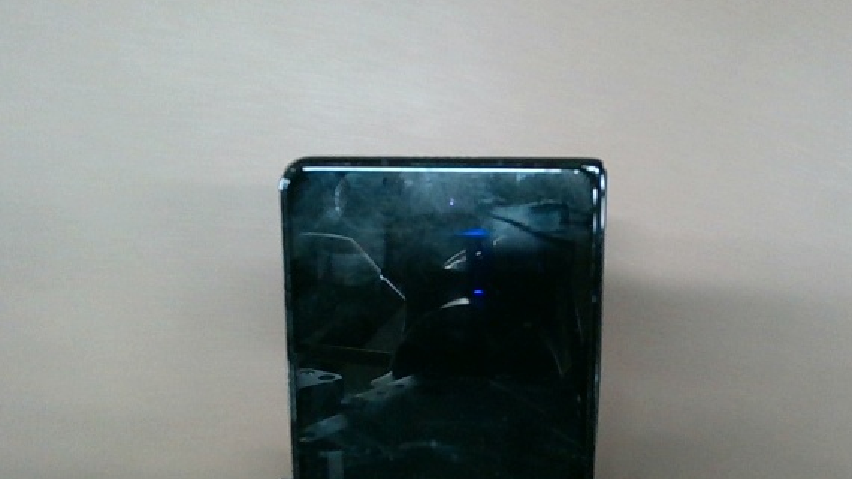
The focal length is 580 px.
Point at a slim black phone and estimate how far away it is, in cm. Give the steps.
Position in the image: (443, 277)
Opposite edges: (292, 398), (597, 398)
Size in pixels = 597 - 292 = 305 px
True size ≈ 6.7 cm
Depth = focal length · true size / size in pixels = 580 · 6.7 / 305 = 12.7 cm
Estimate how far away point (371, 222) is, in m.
0.121
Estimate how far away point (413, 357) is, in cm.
12.4
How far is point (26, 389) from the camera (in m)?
0.201
